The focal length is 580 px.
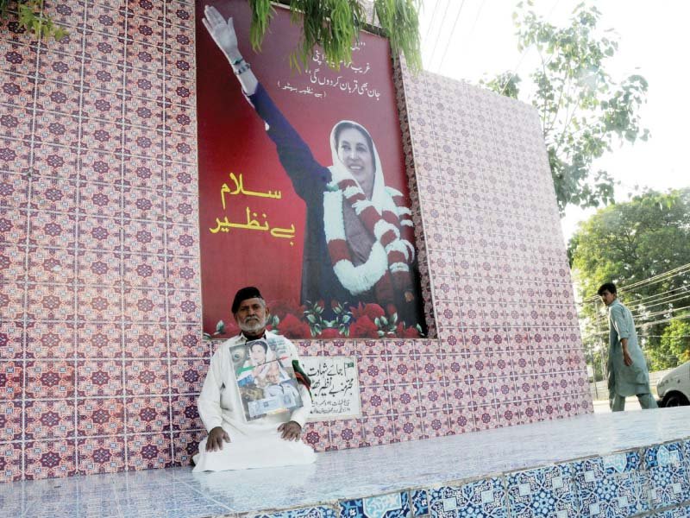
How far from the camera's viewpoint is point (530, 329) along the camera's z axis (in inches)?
179

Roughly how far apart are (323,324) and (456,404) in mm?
1093

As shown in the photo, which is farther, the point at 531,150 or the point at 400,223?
the point at 531,150

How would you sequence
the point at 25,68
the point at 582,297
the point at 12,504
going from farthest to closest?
the point at 582,297
the point at 25,68
the point at 12,504

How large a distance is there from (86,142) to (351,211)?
1.68m

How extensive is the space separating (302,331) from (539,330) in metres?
2.07

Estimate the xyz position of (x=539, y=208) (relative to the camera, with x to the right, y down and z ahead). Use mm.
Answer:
(1657, -430, 4984)

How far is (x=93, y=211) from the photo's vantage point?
10.2ft

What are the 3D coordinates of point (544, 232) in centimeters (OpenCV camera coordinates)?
(169, -22, 494)

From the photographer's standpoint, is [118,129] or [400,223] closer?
[118,129]

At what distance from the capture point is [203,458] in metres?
2.59

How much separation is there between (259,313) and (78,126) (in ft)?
4.76

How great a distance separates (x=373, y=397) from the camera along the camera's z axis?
3.61 metres

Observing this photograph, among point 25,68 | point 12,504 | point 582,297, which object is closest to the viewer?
point 12,504

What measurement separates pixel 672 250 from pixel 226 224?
19.7 metres

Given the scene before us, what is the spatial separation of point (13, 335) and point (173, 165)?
123 cm

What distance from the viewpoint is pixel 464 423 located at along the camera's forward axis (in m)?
3.94

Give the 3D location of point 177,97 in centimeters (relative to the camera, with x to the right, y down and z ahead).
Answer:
(-100, -97, 350)

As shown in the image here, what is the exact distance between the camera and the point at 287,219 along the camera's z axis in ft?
12.3

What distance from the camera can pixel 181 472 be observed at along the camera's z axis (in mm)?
2594

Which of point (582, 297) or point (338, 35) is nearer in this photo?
point (338, 35)

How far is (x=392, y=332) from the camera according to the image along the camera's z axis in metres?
3.91

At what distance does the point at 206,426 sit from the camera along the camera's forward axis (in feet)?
8.85
